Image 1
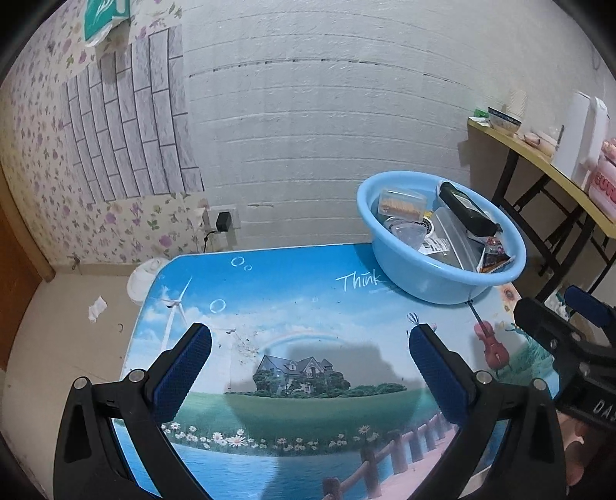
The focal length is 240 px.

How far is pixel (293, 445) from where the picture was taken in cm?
15.8
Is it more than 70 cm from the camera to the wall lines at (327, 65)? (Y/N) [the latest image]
N
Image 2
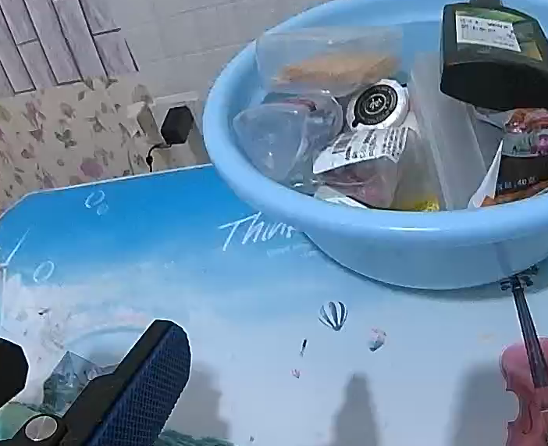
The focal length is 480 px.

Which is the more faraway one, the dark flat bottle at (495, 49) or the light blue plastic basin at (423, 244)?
dark flat bottle
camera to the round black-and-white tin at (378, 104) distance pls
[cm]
25.8
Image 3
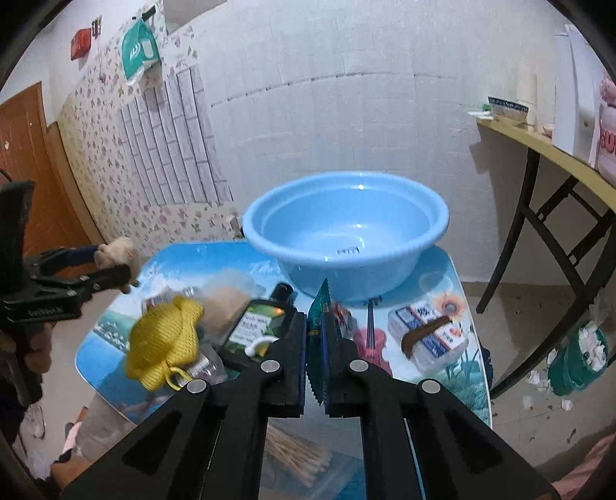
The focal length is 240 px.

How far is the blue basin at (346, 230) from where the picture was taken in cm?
39.1
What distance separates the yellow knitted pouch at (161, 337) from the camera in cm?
17.8
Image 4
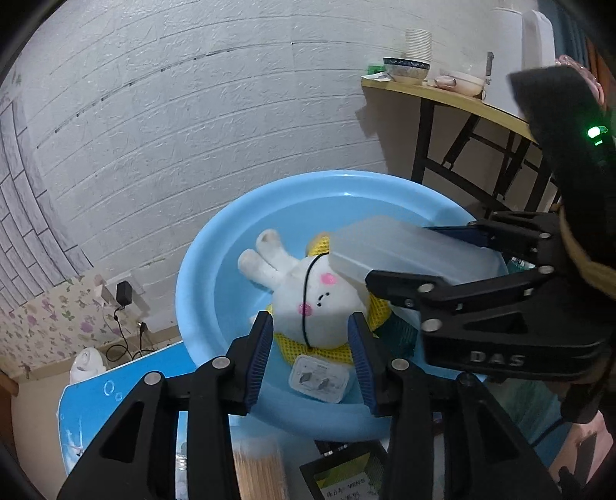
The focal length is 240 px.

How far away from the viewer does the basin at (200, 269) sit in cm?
16.9
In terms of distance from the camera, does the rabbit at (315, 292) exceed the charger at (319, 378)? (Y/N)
Y
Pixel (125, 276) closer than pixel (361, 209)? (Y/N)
N
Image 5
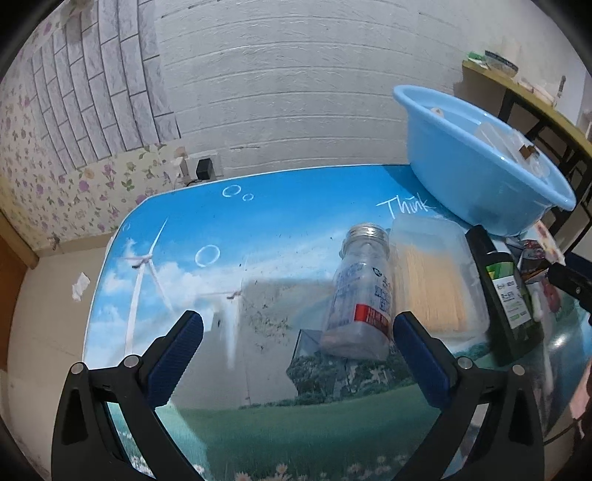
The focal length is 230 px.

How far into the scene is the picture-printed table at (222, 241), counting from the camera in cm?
17.9
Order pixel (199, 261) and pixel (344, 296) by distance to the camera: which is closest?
pixel (344, 296)
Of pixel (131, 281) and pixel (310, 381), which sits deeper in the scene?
pixel (131, 281)
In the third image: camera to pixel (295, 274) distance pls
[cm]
26.9
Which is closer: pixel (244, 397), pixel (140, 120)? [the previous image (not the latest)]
pixel (244, 397)
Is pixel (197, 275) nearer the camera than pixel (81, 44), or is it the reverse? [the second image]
pixel (197, 275)
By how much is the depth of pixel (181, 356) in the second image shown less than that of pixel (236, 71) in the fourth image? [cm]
27.1
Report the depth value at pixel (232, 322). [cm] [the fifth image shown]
13.6
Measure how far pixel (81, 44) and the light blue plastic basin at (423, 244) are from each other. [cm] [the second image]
86.1
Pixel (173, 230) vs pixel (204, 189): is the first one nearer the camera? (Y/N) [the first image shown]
N
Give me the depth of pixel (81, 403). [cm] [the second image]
8.2
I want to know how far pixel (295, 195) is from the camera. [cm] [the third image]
37.2
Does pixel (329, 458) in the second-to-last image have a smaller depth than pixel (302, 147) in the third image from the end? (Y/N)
Y
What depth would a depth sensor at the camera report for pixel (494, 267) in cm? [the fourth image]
11.5
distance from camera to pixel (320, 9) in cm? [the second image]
31.5
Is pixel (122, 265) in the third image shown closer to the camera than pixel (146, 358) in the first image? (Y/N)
Y
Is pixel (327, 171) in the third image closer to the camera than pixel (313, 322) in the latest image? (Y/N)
N
